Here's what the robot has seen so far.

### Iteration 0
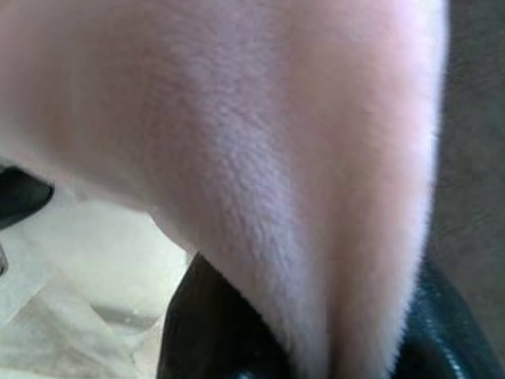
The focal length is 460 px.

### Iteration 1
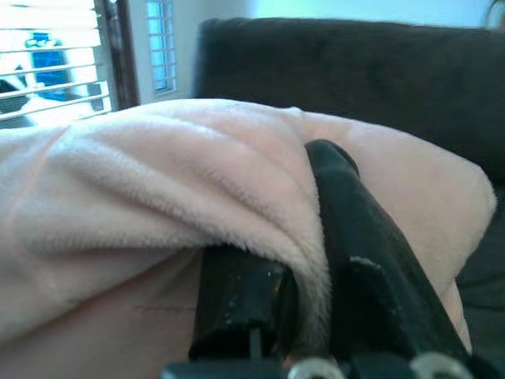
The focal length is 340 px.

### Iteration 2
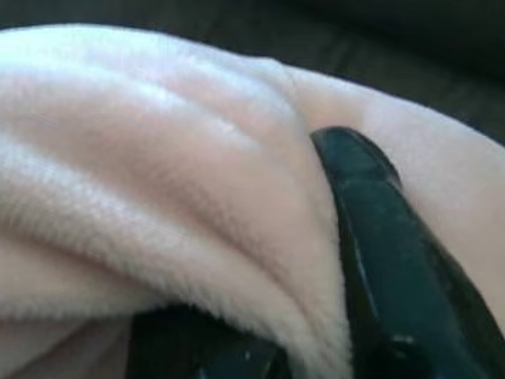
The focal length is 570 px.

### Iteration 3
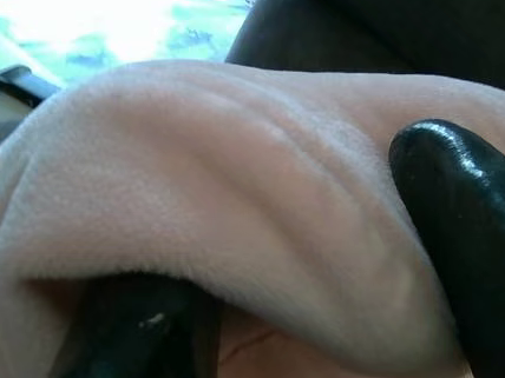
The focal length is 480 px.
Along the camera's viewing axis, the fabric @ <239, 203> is 6 centimetres out.
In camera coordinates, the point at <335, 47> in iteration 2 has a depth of 45 centimetres.
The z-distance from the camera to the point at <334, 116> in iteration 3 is 10 centimetres.
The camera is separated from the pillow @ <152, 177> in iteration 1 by 6 centimetres.
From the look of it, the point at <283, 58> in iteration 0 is 6 centimetres from the camera.
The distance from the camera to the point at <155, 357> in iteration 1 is 8 centimetres.
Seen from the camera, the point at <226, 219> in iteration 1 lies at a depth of 6 centimetres.
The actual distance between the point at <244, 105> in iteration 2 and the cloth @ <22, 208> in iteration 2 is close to 3 centimetres.
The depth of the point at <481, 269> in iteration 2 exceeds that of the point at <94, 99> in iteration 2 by 3 centimetres.
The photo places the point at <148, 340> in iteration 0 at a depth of 71 centimetres.
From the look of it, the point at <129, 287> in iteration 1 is 7 centimetres from the camera.
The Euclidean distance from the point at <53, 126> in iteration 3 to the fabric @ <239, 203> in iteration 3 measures 3 centimetres.
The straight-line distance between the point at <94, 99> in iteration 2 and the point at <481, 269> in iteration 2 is 7 centimetres.
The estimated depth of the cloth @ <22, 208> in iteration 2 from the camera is 5 centimetres.
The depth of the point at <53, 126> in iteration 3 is 7 centimetres.
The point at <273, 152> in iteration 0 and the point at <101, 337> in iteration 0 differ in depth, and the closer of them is the point at <273, 152> in iteration 0.
